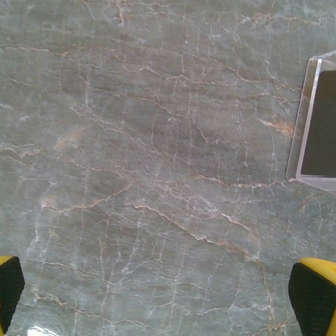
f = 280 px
Estimate the distance between the fingertips and the dark credit card @ (328, 119).
A: 113 mm
B: 183 mm

B

